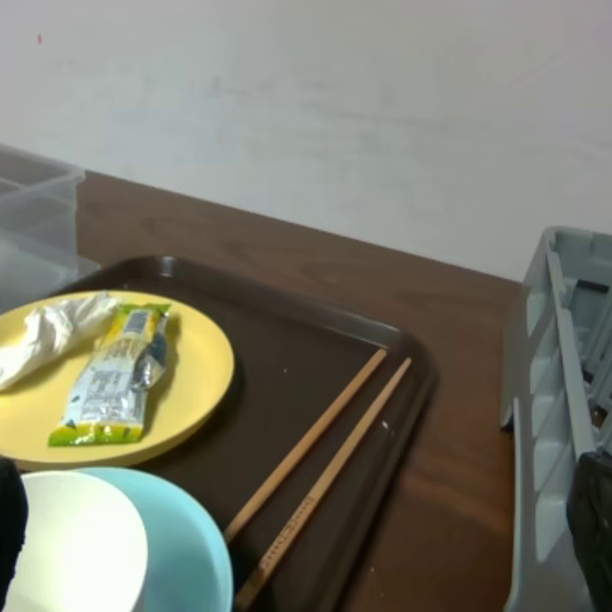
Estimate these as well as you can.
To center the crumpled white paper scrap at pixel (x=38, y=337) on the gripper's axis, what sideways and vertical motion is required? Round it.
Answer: Left by 17 centimeters; down by 10 centimeters.
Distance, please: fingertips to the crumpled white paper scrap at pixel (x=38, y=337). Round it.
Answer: About 32 centimeters.
